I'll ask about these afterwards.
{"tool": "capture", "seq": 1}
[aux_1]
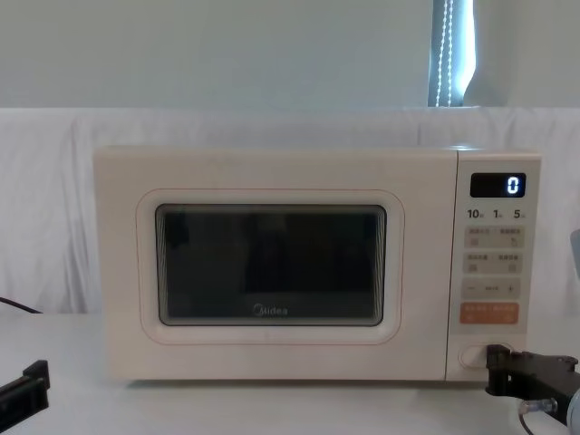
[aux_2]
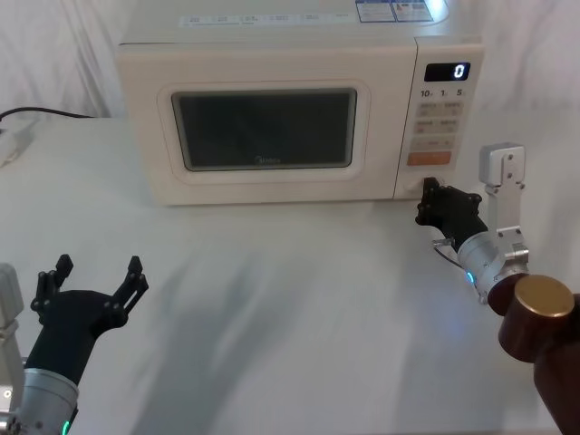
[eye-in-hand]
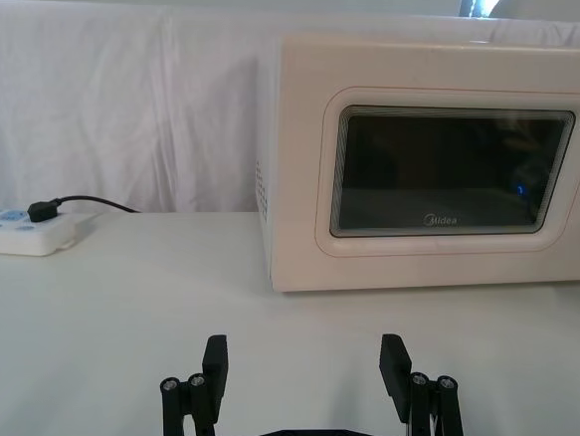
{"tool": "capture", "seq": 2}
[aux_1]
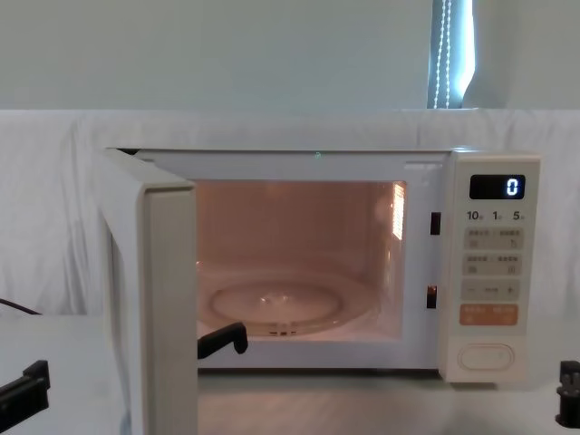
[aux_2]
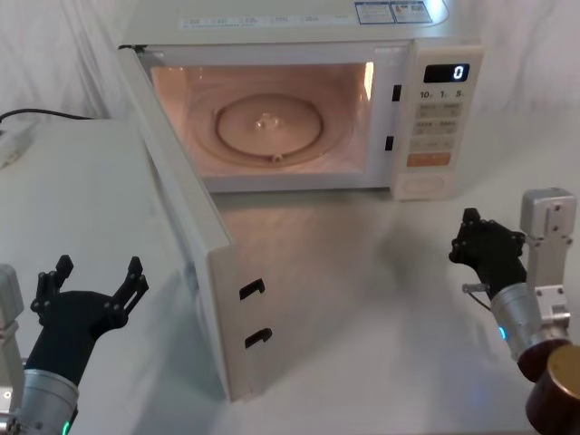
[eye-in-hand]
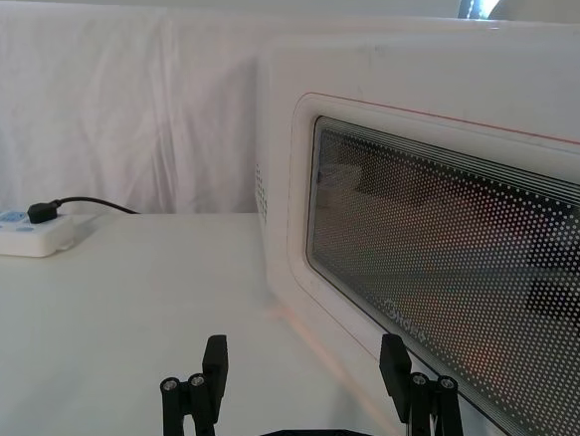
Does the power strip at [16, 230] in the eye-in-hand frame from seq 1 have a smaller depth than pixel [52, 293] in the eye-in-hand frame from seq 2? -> no
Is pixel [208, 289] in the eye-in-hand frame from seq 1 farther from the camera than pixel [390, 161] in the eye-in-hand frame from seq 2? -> yes
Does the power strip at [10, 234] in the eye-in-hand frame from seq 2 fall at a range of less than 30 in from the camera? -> yes
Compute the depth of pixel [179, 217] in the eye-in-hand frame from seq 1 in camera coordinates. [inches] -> ~23.8 in
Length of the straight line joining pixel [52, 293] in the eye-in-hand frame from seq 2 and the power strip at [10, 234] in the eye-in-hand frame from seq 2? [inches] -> ~4.9 in
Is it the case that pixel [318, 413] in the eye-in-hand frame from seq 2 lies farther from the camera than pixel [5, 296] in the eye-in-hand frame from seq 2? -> no
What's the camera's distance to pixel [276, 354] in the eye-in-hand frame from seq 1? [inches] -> ~13.0 in
